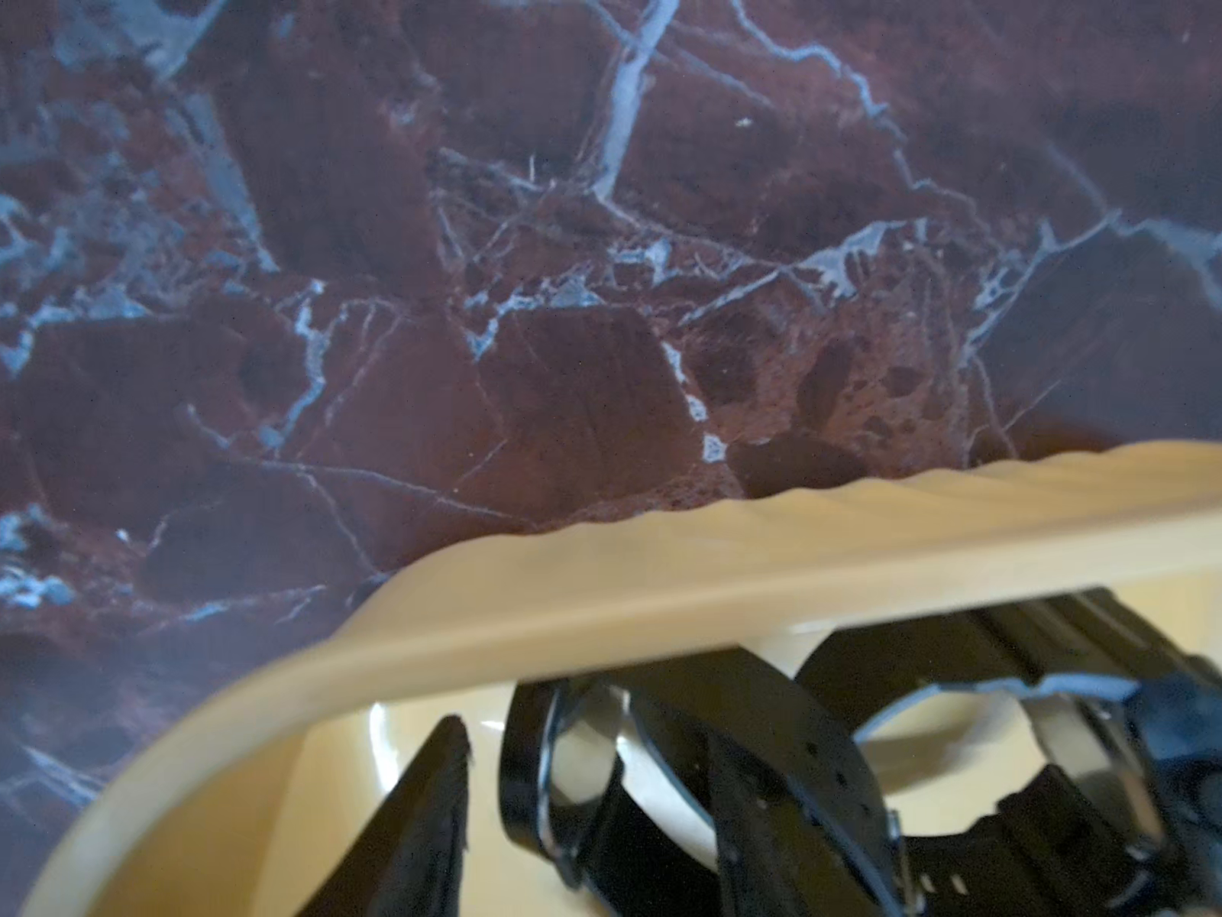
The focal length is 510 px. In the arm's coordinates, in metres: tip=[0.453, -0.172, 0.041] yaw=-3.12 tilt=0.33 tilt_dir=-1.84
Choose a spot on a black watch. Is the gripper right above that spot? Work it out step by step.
Black watch: at (547, 777)
Where the gripper would land: (595, 746)
Gap right in the picture ≈ -0.009 m
Gap up in the picture ≈ 0.003 m
Picture right, in the arm's axes = (cos(yaw), sin(yaw)) = (cos(-3.12), sin(-3.12)) = (-1.000, -0.022)
Picture up, in the arm's axes = (-sin(yaw), cos(yaw)) = (0.022, -1.000)
Move = gap right × picture right + gap up × picture up = -0.009 × (-1.000, -0.022) + 0.003 × (0.022, -1.000) = (0.009, -0.003) m
New position = tip + move = (0.453, -0.172) + (0.009, -0.003) = (0.462, -0.175) m
Distance to move = √(0.009² + (-0.003)²) = 0.009 m
Lined up (within 0.02 m)? 0.009 < 0.02, so yes
